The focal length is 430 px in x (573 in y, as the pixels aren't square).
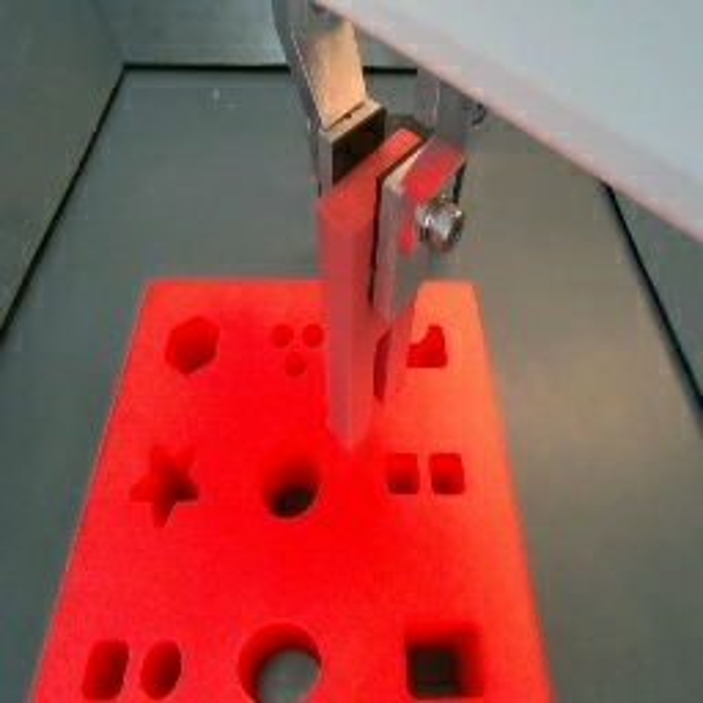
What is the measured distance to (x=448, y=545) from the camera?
0.220 meters

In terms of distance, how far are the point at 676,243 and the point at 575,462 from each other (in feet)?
0.592

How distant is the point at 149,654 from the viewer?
0.645 ft

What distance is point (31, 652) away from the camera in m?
0.240

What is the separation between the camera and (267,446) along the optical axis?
244mm

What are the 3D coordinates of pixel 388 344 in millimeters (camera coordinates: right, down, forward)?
(18, -3, 175)

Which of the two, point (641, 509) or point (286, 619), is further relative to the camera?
point (641, 509)

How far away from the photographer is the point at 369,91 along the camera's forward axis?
1.695ft

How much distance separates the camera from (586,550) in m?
0.271

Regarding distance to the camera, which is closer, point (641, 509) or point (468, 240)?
point (641, 509)

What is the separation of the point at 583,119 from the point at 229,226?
37.7 cm

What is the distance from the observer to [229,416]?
0.829 ft

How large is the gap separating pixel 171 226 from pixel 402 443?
28.1cm

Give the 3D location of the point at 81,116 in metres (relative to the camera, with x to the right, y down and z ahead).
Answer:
(-0.272, -0.185, 0.441)

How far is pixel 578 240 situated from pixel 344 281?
14.15 inches

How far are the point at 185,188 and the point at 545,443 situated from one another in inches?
14.53

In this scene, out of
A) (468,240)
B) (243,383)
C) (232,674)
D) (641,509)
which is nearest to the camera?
(232,674)

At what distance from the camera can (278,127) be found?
48.2 centimetres

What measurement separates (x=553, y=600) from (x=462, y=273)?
0.208m

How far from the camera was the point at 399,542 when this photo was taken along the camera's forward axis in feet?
0.724

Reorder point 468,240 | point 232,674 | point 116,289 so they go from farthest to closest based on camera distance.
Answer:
point 468,240 → point 116,289 → point 232,674

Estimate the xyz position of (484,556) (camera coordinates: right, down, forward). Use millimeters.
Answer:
(72, 77, 218)

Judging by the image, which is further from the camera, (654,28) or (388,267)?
(388,267)
